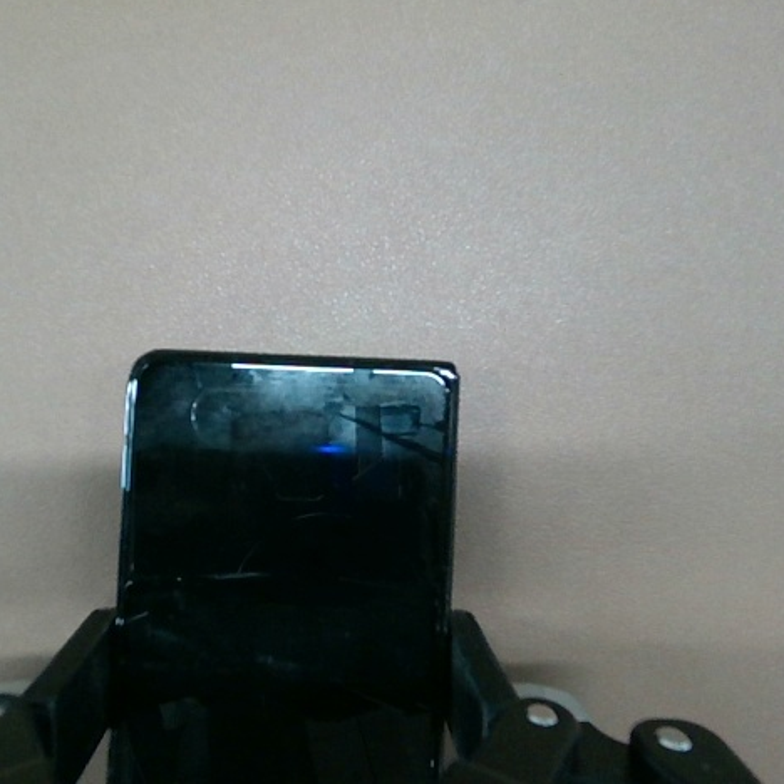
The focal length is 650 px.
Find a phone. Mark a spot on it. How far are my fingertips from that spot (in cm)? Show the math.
Where the fingertips would meet: at (282, 634), depth ≈ 16.4 cm
Phone: at (287, 573), depth ≈ 13.4 cm
Forward = object depth − fingertip depth = 13.4 − 16.4 = -3.0 cm
Right of the fingertips ≈ 0.3 cm
Down from the fingertips ≈ -2.4 cm
Distance = √(forward² + right² + down²) = √((-3.0)² + 0.3² + (-2.4)²) = 3.9 cm
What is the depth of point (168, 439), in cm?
13.4
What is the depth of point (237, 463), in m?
0.134
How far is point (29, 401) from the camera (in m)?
0.149
